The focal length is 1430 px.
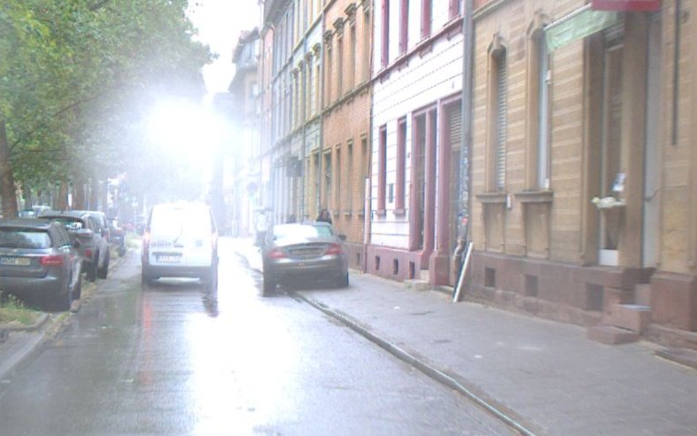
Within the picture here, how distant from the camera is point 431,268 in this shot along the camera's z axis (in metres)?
28.0

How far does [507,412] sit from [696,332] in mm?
3481

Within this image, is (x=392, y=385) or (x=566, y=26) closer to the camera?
(x=392, y=385)

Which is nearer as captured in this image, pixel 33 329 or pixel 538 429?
pixel 538 429

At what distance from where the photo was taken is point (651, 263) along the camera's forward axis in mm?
16610

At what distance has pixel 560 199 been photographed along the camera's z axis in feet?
64.1

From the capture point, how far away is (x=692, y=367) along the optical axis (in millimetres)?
13206

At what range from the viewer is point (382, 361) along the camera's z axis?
15.7m

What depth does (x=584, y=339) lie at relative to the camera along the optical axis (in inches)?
624

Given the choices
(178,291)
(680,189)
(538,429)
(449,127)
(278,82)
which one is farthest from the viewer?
(278,82)

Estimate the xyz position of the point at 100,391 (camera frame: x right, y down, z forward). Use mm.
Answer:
(-2252, 1506, 12859)

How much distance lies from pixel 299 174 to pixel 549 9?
38178mm

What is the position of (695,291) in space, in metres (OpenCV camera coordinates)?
(3.38, 0.69, 14.47)

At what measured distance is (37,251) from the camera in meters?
23.0

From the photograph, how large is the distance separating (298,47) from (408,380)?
45722 millimetres

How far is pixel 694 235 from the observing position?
48.0 ft

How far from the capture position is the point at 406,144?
32.6 m

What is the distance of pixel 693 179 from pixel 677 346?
6.71 feet

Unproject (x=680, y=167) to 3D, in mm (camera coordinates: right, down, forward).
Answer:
(3370, -486, 15083)

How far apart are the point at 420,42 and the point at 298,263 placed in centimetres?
506

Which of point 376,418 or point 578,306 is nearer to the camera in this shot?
point 376,418

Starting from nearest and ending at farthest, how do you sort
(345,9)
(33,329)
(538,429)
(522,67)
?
(538,429) < (33,329) < (522,67) < (345,9)

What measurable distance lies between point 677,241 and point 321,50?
118 feet
